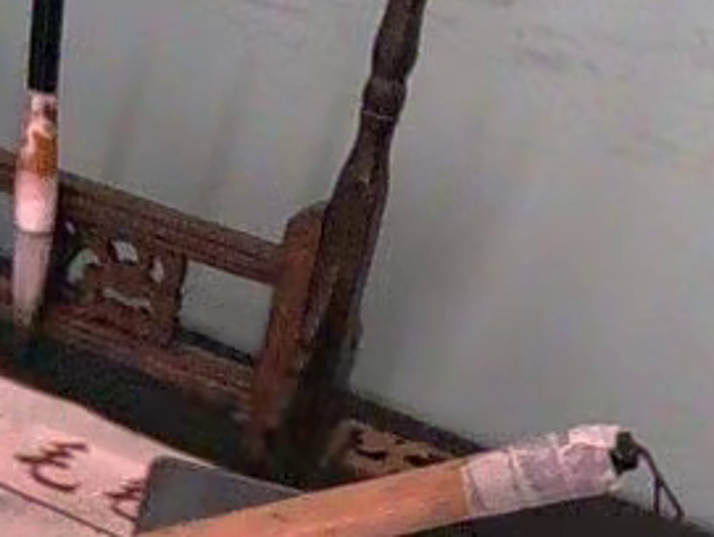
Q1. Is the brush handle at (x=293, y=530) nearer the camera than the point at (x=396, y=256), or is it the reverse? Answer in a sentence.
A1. Between the brush handle at (x=293, y=530) and the point at (x=396, y=256), the one that comes first in depth is the brush handle at (x=293, y=530).

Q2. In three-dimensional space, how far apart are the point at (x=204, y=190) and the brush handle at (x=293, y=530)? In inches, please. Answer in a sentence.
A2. The real-world distance between the point at (x=204, y=190) and the brush handle at (x=293, y=530) is approximately 10.7in.

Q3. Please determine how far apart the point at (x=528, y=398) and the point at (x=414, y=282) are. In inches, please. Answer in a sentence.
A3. In the real scene, the point at (x=528, y=398) and the point at (x=414, y=282) are separated by 2.7in, point to point.

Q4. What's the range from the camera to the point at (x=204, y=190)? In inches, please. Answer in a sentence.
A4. The range from the camera to the point at (x=204, y=190) is 18.5in.

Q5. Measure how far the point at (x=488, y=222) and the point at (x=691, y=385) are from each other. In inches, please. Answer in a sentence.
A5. In the real scene, the point at (x=488, y=222) and the point at (x=691, y=385) are separated by 4.2in, point to point.

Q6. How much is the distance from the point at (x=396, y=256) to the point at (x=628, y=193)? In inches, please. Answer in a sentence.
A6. From the point at (x=396, y=256) to the point at (x=628, y=193) it is 4.0in.

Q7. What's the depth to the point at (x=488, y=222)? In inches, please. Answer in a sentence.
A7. By my estimate, the point at (x=488, y=222) is 16.6in from the camera.

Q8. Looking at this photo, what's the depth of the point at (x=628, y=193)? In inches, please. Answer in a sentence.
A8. Seen from the camera, the point at (x=628, y=193) lies at a depth of 15.6in.

